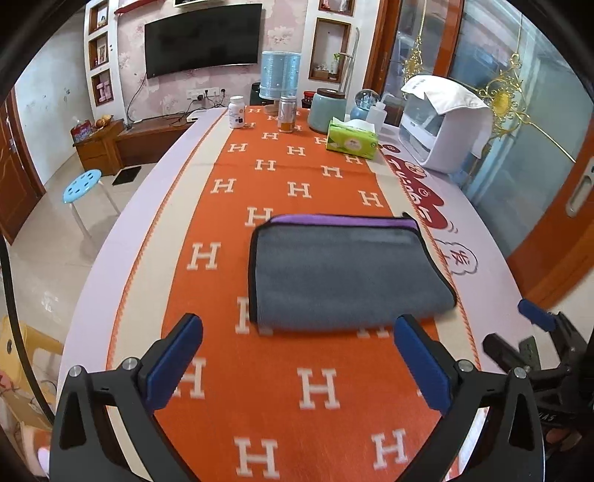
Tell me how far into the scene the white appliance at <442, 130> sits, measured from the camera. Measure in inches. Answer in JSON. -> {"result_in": 18.7}
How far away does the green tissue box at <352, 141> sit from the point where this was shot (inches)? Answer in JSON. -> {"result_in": 21.1}
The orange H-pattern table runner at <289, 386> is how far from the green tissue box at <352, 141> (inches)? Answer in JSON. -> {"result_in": 22.1}
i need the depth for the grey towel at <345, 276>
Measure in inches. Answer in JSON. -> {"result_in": 12.1}
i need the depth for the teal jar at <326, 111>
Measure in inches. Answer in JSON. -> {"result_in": 23.2}
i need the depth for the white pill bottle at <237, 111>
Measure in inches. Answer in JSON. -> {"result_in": 22.9}
